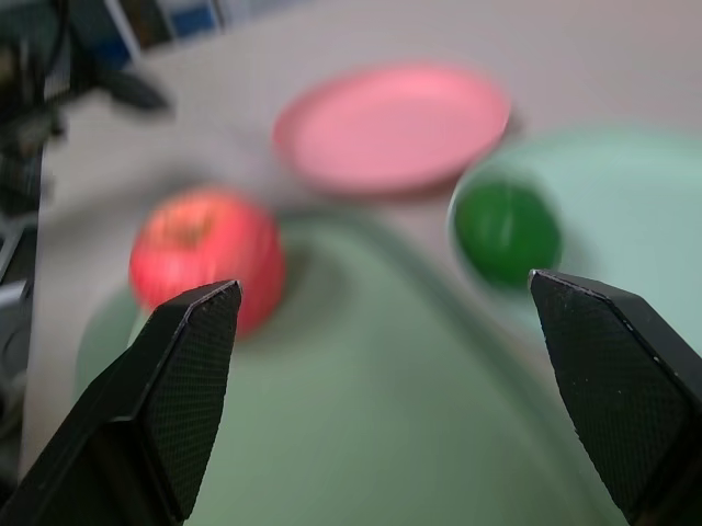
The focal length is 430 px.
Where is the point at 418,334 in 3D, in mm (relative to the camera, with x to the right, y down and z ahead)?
(37, 37, 221)

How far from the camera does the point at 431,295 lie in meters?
0.238

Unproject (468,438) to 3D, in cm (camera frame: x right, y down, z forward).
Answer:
(5.2, 7.4, 18.0)

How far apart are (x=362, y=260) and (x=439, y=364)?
3.25 inches

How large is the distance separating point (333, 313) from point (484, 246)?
87 mm

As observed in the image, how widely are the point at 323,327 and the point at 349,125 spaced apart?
0.218 meters

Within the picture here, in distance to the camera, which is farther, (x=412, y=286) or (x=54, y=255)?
(x=54, y=255)

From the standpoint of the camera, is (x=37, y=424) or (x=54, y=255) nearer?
(x=37, y=424)

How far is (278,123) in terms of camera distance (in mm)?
376

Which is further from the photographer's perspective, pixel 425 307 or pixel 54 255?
pixel 54 255

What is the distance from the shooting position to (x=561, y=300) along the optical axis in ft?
0.293

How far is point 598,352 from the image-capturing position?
0.076 m

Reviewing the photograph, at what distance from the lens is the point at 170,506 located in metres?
0.064

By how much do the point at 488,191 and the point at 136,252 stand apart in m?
0.180

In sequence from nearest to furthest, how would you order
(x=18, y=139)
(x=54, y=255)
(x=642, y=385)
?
1. (x=642, y=385)
2. (x=18, y=139)
3. (x=54, y=255)

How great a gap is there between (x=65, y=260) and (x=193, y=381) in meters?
0.313

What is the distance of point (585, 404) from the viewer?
0.262 feet

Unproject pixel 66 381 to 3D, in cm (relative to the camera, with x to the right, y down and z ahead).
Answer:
(-15.6, 6.7, 23.9)

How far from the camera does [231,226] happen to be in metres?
0.206

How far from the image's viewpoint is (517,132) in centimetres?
33.9

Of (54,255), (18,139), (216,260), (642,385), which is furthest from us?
(54,255)

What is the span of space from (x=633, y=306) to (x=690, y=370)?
1.5 cm

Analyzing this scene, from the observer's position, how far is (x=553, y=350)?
0.305ft
